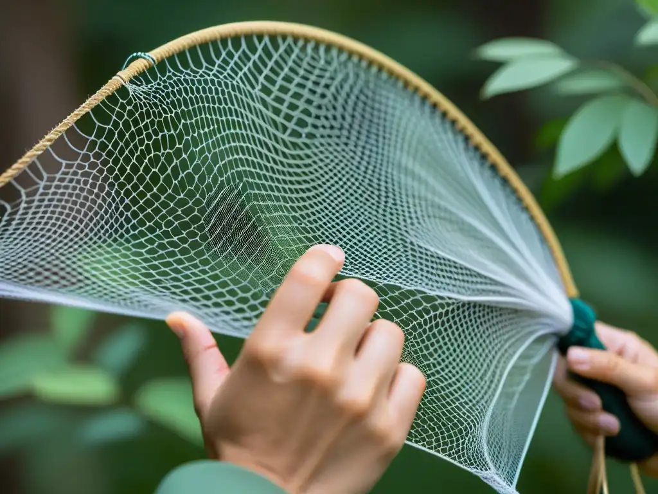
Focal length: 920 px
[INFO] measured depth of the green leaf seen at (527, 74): 61.0 centimeters
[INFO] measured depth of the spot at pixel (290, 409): 37.7 centimeters
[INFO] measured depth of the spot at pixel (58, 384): 72.9 centimeters
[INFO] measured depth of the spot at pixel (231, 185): 46.5 centimeters
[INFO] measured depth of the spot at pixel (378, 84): 57.7 centimeters
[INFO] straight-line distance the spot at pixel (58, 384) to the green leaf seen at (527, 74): 42.9 centimeters
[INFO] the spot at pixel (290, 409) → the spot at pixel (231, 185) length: 13.5 centimeters
